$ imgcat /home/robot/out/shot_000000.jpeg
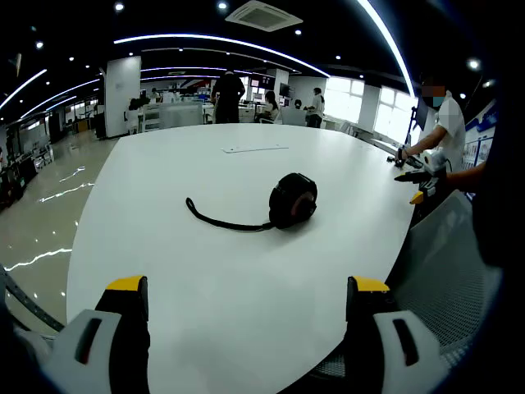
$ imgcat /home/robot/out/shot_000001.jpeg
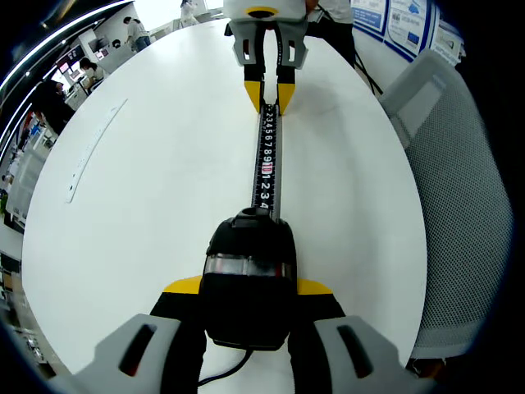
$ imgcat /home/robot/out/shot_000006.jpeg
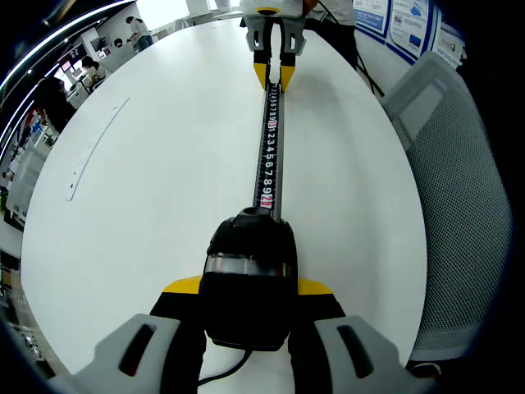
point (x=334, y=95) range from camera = 23.8 cm
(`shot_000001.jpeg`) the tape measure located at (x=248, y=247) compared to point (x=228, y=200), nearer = the tape measure located at (x=248, y=247)
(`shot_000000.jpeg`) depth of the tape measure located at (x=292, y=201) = 26.0 cm
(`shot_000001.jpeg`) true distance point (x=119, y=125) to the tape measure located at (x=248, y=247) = 37.8 cm
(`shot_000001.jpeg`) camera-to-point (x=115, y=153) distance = 22.0 cm
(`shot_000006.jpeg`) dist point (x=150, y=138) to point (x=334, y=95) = 31.1 cm
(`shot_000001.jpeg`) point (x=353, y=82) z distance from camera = 25.8 cm
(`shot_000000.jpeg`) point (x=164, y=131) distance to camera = 87.2 cm
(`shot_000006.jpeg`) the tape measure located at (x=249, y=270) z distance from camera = 6.8 cm
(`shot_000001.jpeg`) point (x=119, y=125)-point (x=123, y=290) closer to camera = point (x=123, y=290)
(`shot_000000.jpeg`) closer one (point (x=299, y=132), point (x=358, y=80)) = point (x=299, y=132)
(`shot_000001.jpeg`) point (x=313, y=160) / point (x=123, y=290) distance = 26.5 cm
